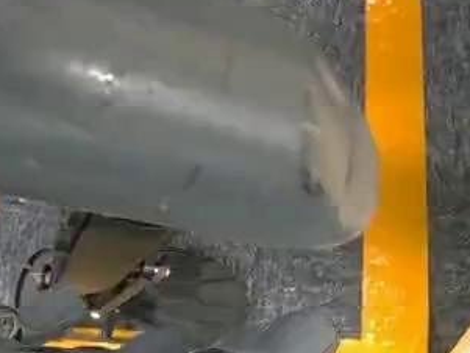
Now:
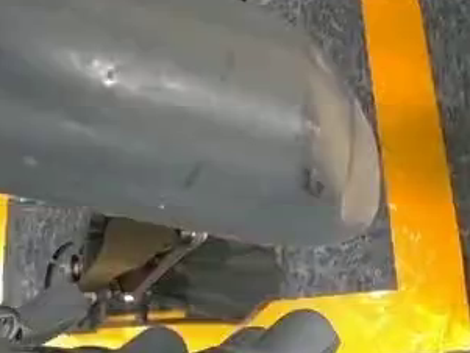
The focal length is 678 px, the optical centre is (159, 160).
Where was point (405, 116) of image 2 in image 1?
[391, 167]
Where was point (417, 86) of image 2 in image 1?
[409, 137]
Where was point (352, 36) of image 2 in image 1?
[352, 79]
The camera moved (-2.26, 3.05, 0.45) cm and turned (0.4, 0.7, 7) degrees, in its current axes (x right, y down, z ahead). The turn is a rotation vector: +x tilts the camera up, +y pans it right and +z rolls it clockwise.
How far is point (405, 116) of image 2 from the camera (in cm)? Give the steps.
In image 1: (391, 167)
Lens distortion: small
Corrected for the turn = (391, 167) rotated by (-0.4, -0.7, -7) degrees = (381, 144)
Disparity in y = 144 − 116 = 28 px
Pixels from centre = 144 − 160 = -16 px
Depth = (focal length × move down − pixels from centre × move ahead) ÷ disparity = (678 × 3.05 − (-16) × 0.45) ÷ 28 = (2067.9 − (-7.2)) ÷ 28 = 2075.1 ÷ 28 = 74.1 cm
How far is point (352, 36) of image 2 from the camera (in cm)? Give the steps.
In image 1: (352, 79)
Lens distortion: small
Corrected for the turn = (352, 79) rotated by (-0.4, -0.7, -7) degrees = (332, 62)
Disparity in y = 62 − 36 = 26 px
Pixels from centre = 62 − 160 = -98 px
Depth = (focal length × move down − pixels from centre × move ahead) ÷ disparity = (678 × 3.05 − (-98) × 0.45) ÷ 26 = (2067.9 − (-44.1)) ÷ 26 = 2112 ÷ 26 = 81.2 cm
